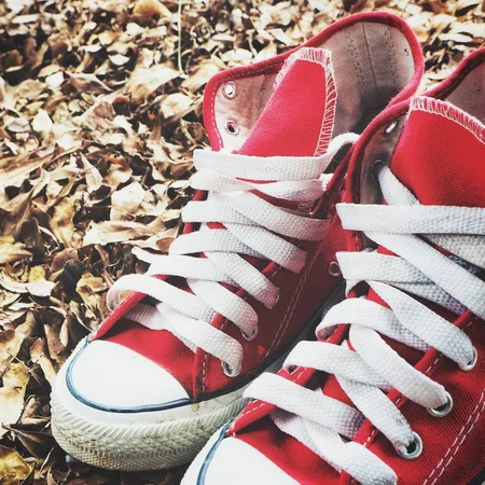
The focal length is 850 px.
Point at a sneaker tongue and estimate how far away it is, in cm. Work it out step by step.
Position in the image: (296, 109)
Endpoints: (274, 155), (326, 51)
Size in the image = sqrt((326 - 274)**2 + (155 - 51)**2) = 116 px
True size ~ 6.1 cm
Distance = focal length * true size / size in the image = 850 * 6.1 / 116 = 44.7 cm
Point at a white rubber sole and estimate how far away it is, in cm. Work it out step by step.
Position in the image: (136, 431)
Endpoints: (52, 431), (244, 405)
Size in the image = sqrt((244 - 52)**2 + (431 - 405)**2) = 194 px
True size ~ 10.0 cm
Distance = focal length * true size / size in the image = 850 * 10.0 / 194 = 43.8 cm
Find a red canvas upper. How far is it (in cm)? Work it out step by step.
Position in the image: (268, 136)
Endpoints: (197, 395), (346, 19)
Size in the image = sqrt((346 - 197)**2 + (395 - 19)**2) = 404 px
True size ~ 21.3 cm
Distance = focal length * true size / size in the image = 850 * 21.3 / 404 = 44.8 cm
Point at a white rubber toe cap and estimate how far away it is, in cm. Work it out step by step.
Position in the image: (120, 378)
Endpoints: (68, 368), (188, 395)
Size in the image = sqrt((188 - 68)**2 + (395 - 368)**2) = 123 px
True size ~ 6.3 cm
Distance = focal length * true size / size in the image = 850 * 6.3 / 123 = 43.5 cm
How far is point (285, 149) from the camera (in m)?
0.442
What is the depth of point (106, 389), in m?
0.433
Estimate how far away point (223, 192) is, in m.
0.454
